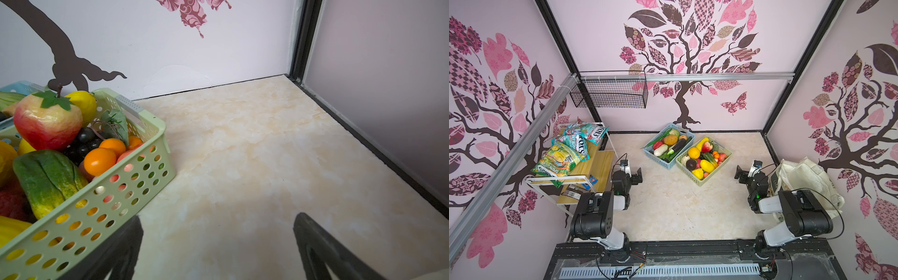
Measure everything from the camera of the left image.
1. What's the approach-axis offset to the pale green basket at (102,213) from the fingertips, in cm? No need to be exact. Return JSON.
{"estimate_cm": 5}
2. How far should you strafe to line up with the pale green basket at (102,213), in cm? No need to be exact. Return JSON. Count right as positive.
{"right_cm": -11}
